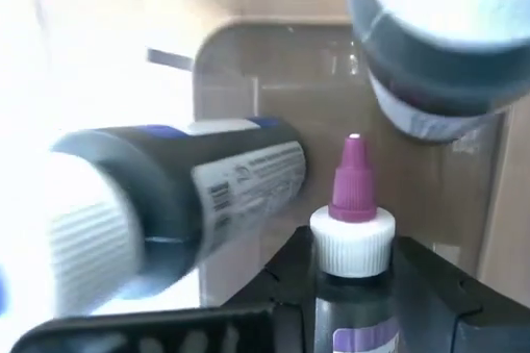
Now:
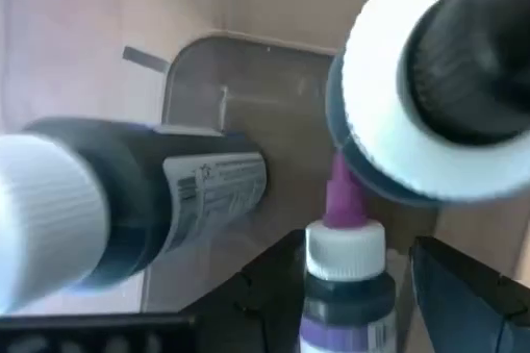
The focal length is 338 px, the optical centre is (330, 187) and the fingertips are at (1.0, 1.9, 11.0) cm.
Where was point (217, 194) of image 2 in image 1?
[252, 193]
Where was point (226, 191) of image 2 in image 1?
[262, 188]
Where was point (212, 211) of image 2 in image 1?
[248, 214]
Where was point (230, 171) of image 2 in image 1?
[265, 167]
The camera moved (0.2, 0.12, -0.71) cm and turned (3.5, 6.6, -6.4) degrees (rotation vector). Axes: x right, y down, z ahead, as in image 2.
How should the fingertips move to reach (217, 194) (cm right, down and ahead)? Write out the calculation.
Same point in image 1: (252, 193)
Lens distortion: small
Without the rotation = (252, 193) rotated by (-3.5, -6.6, 6.4) degrees = (208, 203)
Parallax in x = 208 - 217 = -9 px, too small to triangulate
Depth ≈ 10.0 cm
Right of the camera = (x - centre x) · depth / focal length = (217 - 330) · 10.0 / 338 = -3.3 cm
Down from the camera = (y - centre y) · depth / focal length = (194 - 187) · 10.0 / 338 = 0.2 cm
Offset = (right, down, depth) - fingertips = (-3.3, 0.2, 10.0) - (1.0, 1.9, 11.0) = (-4.3, -1.7, -1.0) cm
Between the fingers? no
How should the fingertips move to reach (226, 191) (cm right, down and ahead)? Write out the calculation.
Same point in image 1: (262, 188)
Lens distortion: small
Without the rotation = (262, 188) rotated by (-3.5, -6.6, 6.4) degrees = (219, 199)
Parallax in y = 199 - 191 = 8 px, too small to triangulate
Depth ≈ 10.6 cm
Right of the camera = (x - centre x) · depth / focal length = (226 - 330) · 10.6 / 338 = -3.3 cm
Down from the camera = (y - centre y) · depth / focal length = (191 - 187) · 10.6 / 338 = 0.1 cm
Offset = (right, down, depth) - fingertips = (-3.3, 0.1, 10.6) - (1.0, 1.9, 11.0) = (-4.3, -1.8, -0.4) cm
Between the fingers? no
